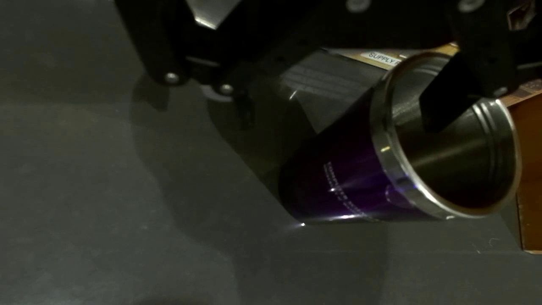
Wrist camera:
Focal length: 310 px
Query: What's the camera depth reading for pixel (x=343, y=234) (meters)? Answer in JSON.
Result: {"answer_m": 0.228}
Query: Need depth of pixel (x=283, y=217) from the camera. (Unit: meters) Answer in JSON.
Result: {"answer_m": 0.216}
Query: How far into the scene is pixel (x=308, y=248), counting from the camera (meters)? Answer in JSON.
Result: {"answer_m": 0.217}
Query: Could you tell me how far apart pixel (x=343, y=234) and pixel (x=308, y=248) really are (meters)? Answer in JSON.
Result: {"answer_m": 0.030}
